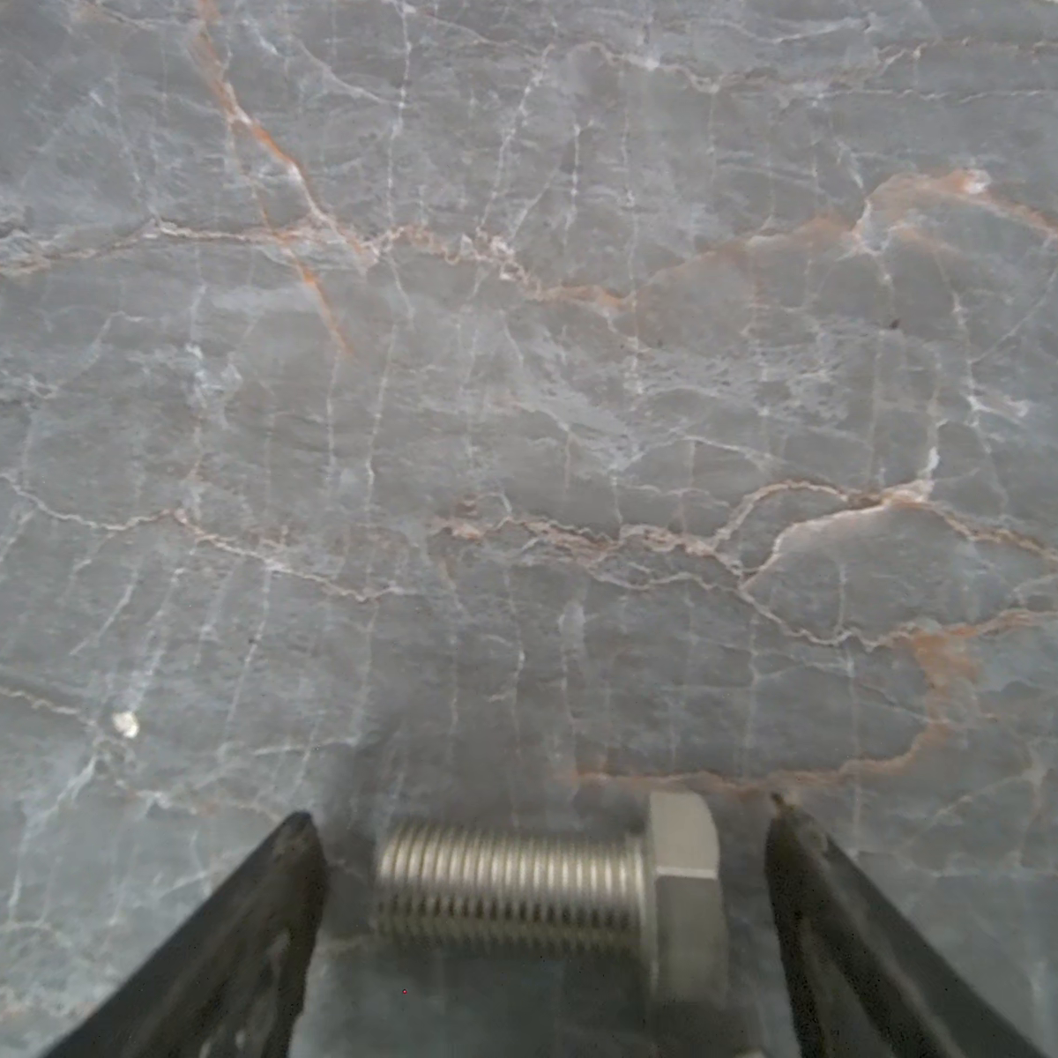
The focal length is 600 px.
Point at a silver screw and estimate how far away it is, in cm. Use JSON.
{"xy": [465, 887], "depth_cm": 8.9}
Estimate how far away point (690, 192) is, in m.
0.125
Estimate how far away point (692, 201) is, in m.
0.125
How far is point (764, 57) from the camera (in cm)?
13.3
